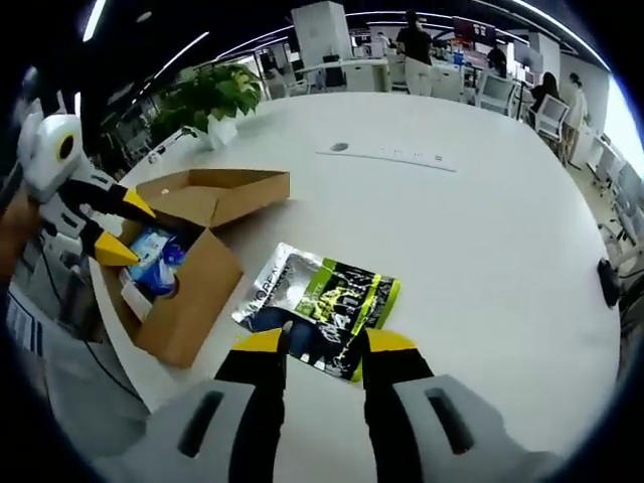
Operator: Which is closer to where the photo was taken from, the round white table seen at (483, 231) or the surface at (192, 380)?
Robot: The surface at (192, 380)
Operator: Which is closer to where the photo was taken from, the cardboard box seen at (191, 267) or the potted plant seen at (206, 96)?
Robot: The cardboard box
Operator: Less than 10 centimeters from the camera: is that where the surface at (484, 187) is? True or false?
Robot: False
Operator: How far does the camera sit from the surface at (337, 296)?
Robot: 22.4 centimeters
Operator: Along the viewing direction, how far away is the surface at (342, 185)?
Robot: 34.7 centimeters
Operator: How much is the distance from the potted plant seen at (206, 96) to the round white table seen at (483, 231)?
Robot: 73.5 centimeters
